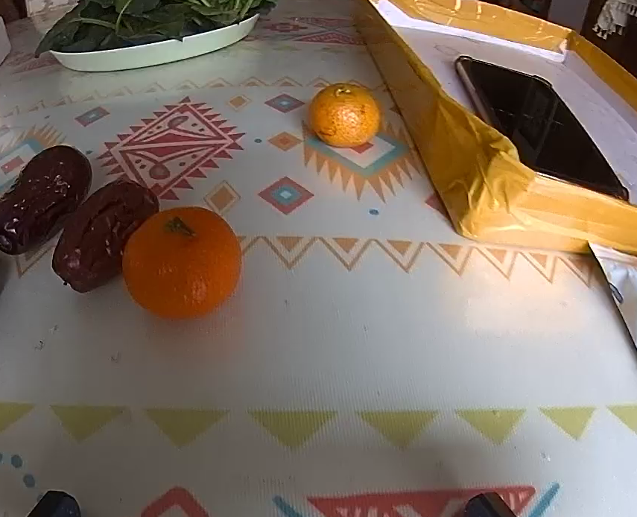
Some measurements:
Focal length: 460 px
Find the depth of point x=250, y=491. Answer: 0.106 metres
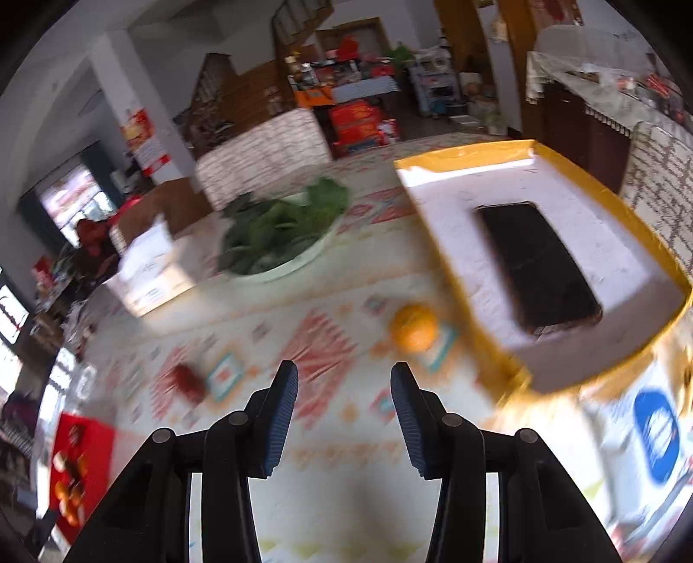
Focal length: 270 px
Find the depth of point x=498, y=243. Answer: 0.208 metres
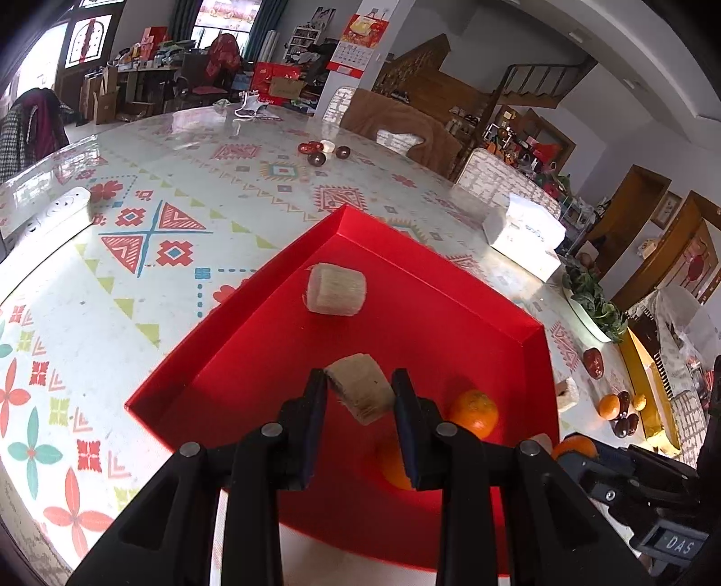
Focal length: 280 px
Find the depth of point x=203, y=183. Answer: 0.252 metres
